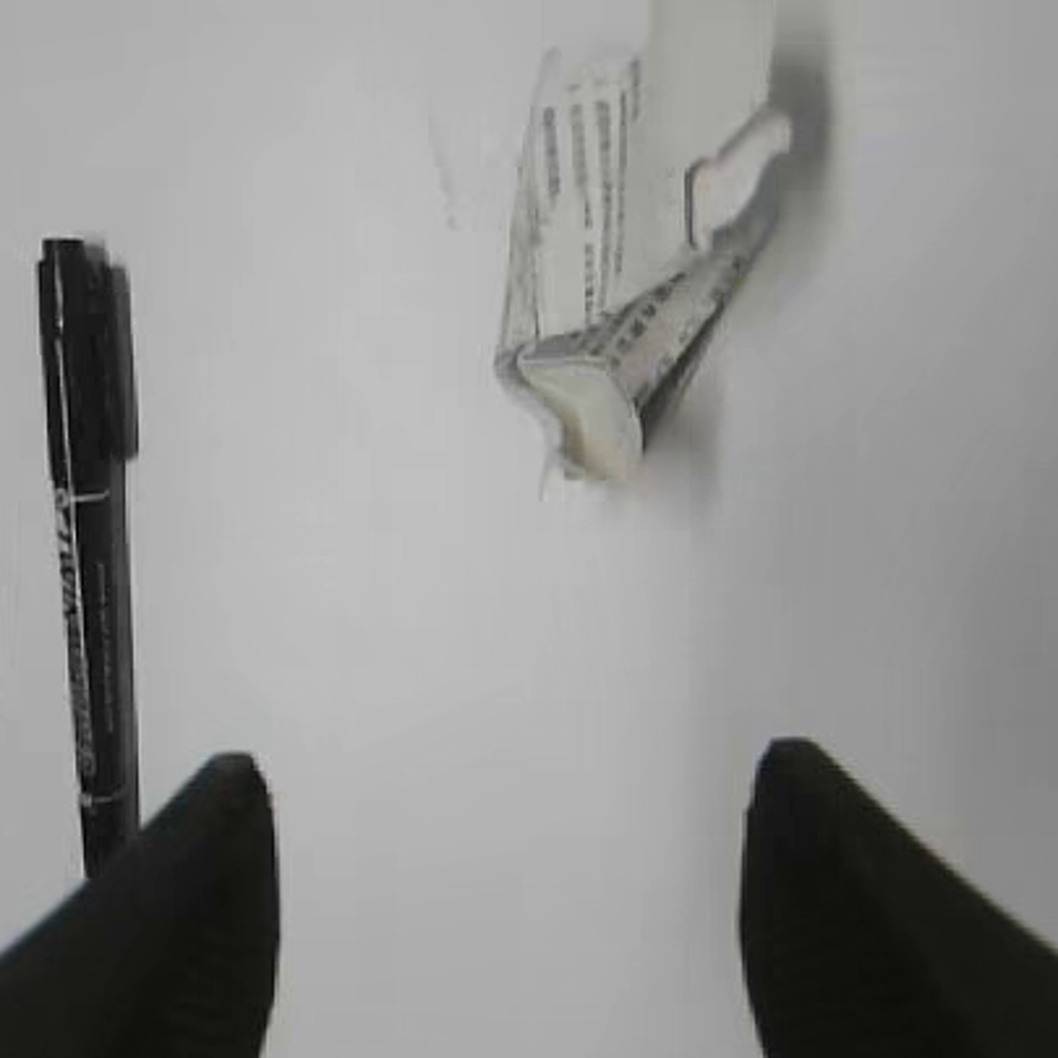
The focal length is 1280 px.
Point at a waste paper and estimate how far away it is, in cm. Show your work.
Location: (641, 262)
Edge pixels: (513, 213), (760, 254)
Span in pixels = √((760 - 513)² + (254 - 213)²) = 250 px
Real span ≈ 4.6 cm
Distance from the camera = focal length · real span / span in pixels = 1280 · 4.6 / 250 = 23.6 cm
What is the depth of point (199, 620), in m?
0.262
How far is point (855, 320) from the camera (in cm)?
23.3
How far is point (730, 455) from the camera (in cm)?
24.0
